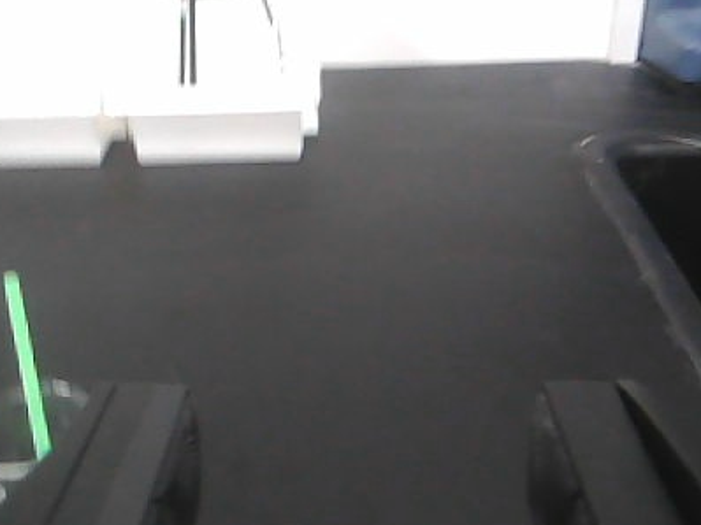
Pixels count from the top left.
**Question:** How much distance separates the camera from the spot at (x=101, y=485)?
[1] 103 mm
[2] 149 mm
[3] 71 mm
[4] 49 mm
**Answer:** 1

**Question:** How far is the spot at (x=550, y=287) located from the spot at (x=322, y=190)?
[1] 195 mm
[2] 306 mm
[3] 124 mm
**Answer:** 1

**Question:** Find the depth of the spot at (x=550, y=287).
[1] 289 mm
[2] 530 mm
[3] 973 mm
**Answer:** 2

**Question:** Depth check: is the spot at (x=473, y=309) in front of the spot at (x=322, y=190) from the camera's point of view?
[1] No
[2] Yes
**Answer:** 2

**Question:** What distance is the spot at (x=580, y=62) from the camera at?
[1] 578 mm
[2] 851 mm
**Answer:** 2

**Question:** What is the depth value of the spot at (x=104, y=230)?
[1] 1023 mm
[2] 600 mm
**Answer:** 2

